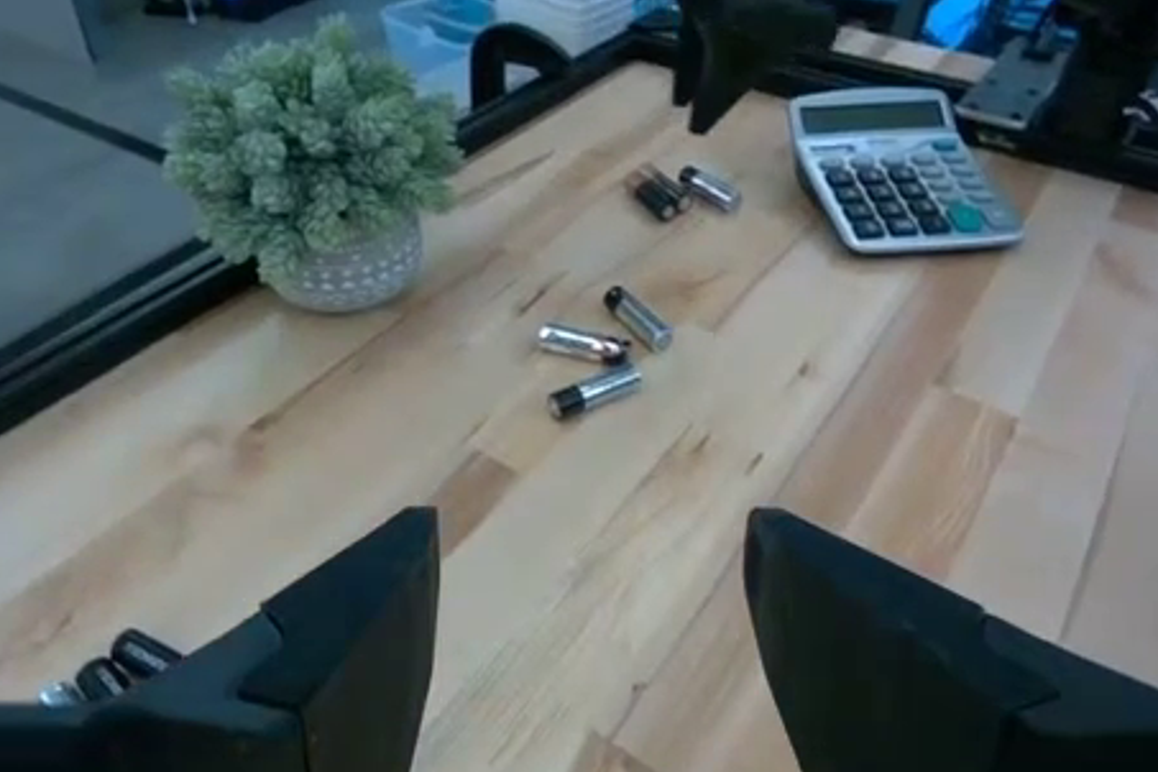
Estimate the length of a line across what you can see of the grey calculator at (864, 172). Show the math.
True size ≈ 12.5 cm
Endpoints: (800, 177), (978, 165)
Apparent size = √((978 - 800)² + (177 - 165)²) = 178 px
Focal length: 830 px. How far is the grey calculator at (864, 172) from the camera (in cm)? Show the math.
Depth = focal length · true size / apparent size = 830 · 12.5 / 178 = 58.3 cm
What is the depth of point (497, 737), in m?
0.30
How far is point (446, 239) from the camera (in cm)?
54.7
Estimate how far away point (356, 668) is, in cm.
7.3
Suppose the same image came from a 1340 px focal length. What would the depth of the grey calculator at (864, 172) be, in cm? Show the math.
Depth = focal length · true size / apparent size = 1340 · 12.5 / 178 = 94.1 cm
